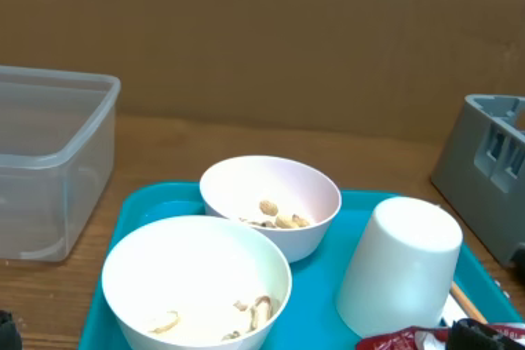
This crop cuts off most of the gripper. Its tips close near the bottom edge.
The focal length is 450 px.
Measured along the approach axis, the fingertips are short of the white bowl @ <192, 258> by 19.6 cm.
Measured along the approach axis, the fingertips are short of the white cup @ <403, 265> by 15.6 cm.
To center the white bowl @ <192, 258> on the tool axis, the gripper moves 3.0 cm to the left and 12.4 cm down.
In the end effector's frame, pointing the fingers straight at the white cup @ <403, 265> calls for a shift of 10.6 cm to the right and 9.9 cm down.
